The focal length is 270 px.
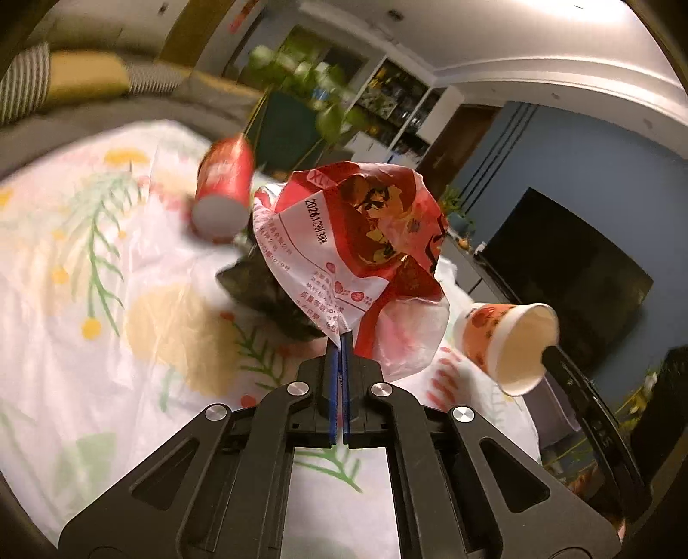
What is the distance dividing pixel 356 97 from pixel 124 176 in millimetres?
4781

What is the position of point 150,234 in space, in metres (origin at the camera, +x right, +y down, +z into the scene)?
(-0.147, -0.031, 0.162)

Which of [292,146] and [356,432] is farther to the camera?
[292,146]

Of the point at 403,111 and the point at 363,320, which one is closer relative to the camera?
the point at 363,320

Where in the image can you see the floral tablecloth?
(86, 300)

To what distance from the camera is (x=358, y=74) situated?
11.836ft

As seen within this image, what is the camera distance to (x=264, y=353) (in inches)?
6.27

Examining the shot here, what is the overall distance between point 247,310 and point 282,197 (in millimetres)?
99

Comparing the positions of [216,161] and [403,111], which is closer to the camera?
[216,161]

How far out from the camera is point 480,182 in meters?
2.591

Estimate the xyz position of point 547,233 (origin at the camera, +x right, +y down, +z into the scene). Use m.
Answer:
(1.568, -0.309, 1.516)

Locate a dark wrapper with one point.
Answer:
(265, 287)

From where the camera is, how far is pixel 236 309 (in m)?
0.171

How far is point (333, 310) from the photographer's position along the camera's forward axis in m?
0.102

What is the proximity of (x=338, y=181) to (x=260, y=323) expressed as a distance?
0.119m

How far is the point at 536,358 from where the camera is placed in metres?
0.152

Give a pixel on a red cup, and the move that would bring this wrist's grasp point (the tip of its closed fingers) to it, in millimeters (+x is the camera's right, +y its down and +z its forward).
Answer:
(224, 193), offset (-92, -99, 56)

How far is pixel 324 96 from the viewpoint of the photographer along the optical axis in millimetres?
392

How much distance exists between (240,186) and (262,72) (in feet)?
0.992

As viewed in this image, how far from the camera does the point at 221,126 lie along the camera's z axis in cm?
118.3
